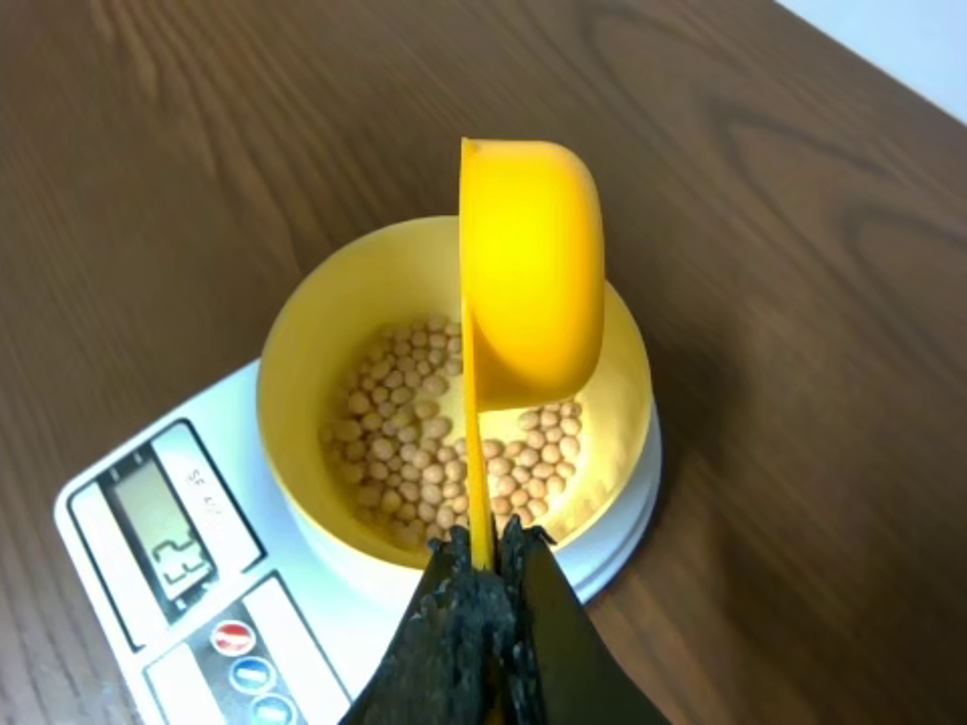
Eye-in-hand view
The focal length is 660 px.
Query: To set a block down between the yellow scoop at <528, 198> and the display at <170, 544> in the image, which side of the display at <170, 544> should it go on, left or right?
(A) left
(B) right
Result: B
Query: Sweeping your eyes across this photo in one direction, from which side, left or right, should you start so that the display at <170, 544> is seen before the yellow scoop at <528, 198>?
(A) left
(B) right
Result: A
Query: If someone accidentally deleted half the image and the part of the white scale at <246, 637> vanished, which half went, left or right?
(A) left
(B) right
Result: A
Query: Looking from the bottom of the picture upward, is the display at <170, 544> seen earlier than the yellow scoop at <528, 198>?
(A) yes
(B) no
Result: A
